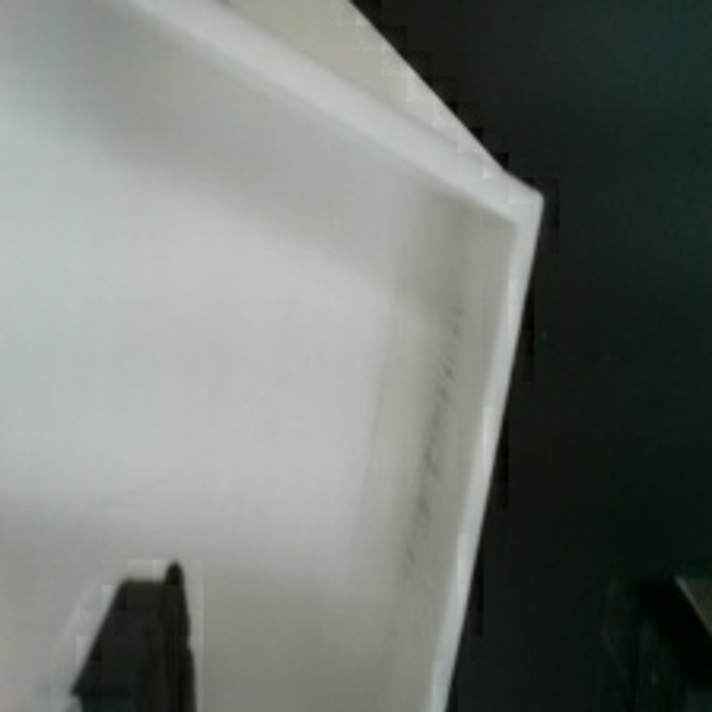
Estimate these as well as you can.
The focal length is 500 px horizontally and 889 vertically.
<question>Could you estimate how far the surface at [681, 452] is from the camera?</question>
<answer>24 cm</answer>
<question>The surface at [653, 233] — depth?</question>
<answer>22 cm</answer>
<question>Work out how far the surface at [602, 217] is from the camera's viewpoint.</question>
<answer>22 cm</answer>
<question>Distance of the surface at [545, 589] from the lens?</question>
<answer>24 cm</answer>
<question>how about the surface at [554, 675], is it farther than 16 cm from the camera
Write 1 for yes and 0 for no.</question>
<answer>1</answer>
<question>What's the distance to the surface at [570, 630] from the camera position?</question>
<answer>24 cm</answer>
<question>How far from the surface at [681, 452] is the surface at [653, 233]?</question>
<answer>7 cm</answer>
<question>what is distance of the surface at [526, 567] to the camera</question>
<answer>23 cm</answer>
